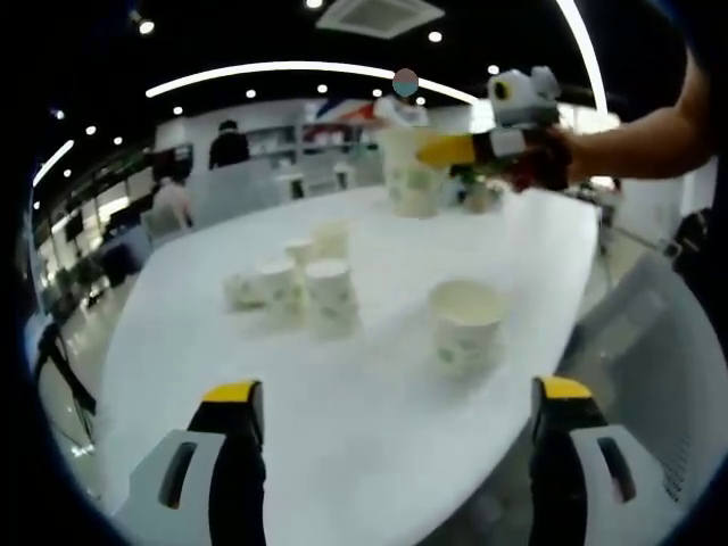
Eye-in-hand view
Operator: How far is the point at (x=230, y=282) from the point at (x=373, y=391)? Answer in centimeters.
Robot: ~27.7 centimeters
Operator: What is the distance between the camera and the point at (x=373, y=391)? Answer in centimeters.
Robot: ~21.8 centimeters
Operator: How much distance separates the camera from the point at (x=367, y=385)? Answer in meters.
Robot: ~0.226 meters
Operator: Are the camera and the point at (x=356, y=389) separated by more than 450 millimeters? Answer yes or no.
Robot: no
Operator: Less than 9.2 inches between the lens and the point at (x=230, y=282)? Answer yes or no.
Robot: no
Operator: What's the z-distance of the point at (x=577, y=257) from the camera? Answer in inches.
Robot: ~18.6 inches
